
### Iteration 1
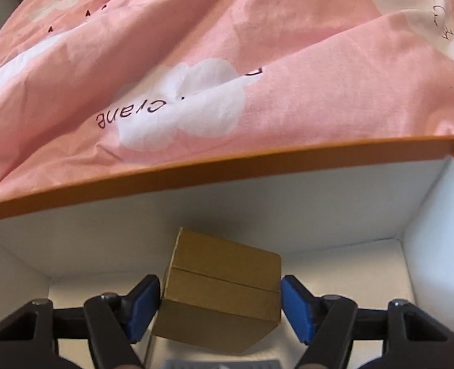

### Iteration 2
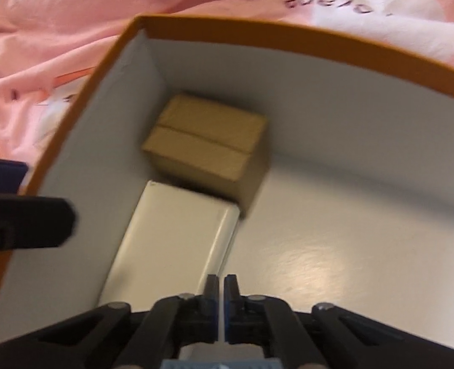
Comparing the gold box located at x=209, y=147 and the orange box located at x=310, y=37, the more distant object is the gold box.
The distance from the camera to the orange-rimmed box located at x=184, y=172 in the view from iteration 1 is 143 mm.
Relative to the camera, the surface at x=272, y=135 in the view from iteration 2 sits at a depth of 196 mm.
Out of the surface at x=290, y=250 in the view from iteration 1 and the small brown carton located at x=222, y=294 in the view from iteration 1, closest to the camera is the small brown carton located at x=222, y=294 in the view from iteration 1.
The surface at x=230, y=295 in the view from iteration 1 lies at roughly 129 mm from the camera.
